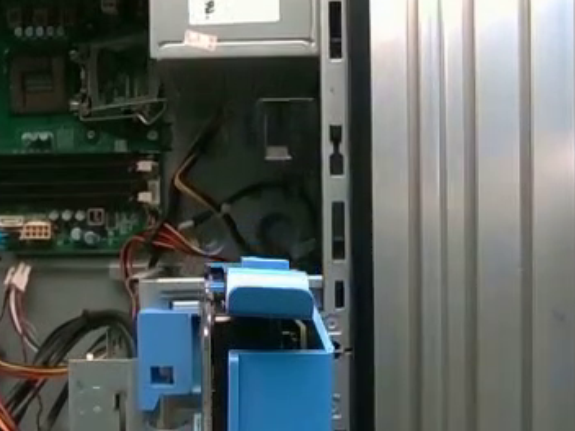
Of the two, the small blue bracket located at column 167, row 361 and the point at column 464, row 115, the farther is the point at column 464, row 115.
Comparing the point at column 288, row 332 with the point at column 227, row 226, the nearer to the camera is the point at column 288, row 332.
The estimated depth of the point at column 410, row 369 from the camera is 473 mm.
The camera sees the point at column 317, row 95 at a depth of 310 mm.
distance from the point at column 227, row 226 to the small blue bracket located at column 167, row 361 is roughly 164 mm
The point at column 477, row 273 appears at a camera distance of 479 mm.
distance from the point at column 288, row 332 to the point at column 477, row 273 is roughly 380 mm
